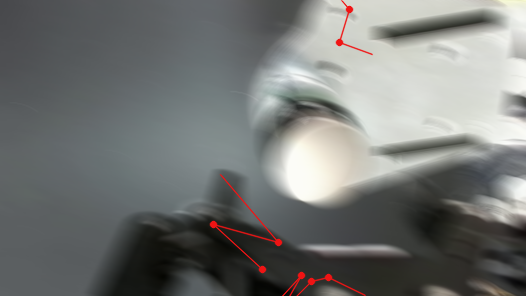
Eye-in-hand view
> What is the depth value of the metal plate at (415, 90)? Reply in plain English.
The metal plate at (415, 90) appears at a camera distance of 0.277 m.
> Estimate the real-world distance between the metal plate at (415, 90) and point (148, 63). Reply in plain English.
Between the metal plate at (415, 90) and point (148, 63), the distance is 0.250 m.
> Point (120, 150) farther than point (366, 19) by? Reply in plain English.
The distance from the camera to point (120, 150) exceeds that to point (366, 19) by 0.067 m.
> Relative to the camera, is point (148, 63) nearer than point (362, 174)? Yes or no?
No.
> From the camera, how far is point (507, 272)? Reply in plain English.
Point (507, 272) appears at a camera distance of 0.114 m.
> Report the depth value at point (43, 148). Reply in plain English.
The distance between the lens and point (43, 148) is 0.316 m.
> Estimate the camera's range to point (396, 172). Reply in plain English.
From the lens, point (396, 172) is about 0.314 m away.
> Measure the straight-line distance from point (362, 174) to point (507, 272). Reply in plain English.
The vector from point (362, 174) to point (507, 272) has a length of 0.079 m.
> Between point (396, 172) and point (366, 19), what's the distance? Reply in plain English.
Taking depth into account, point (396, 172) and point (366, 19) are 0.155 m apart.
